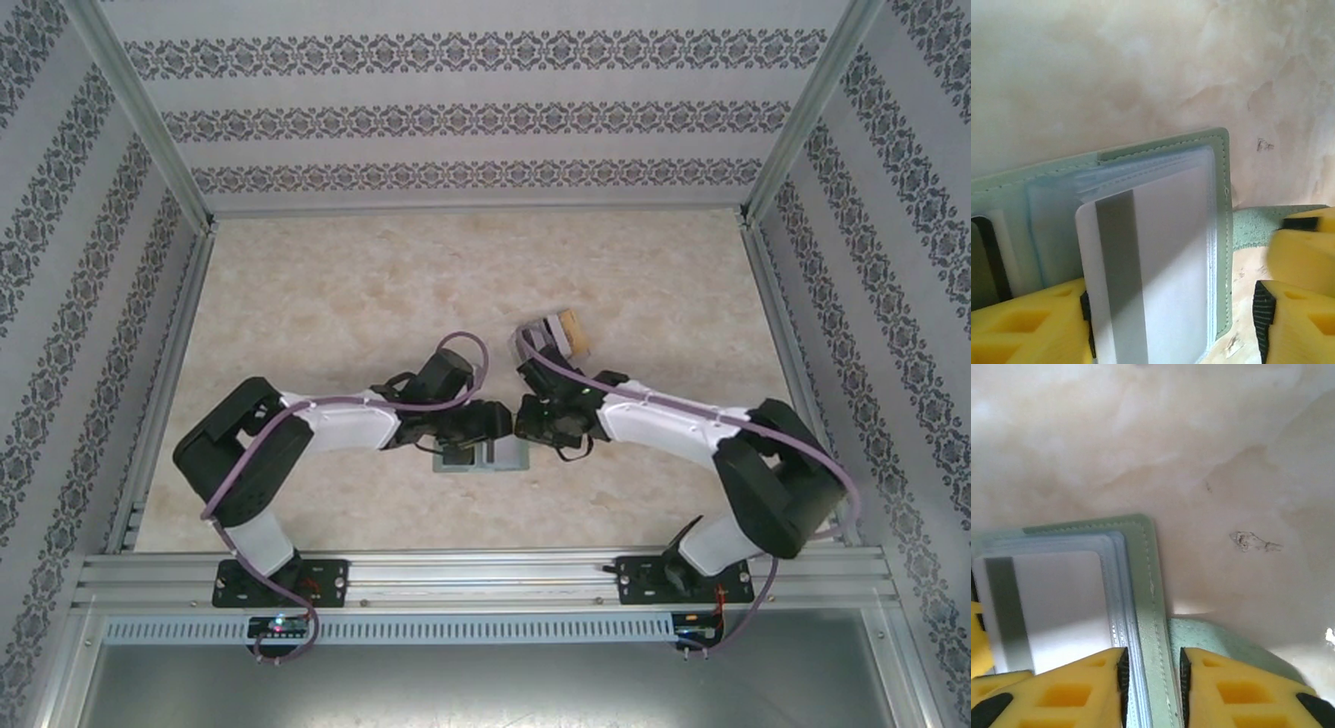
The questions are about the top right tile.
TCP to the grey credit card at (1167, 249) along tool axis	1.1cm
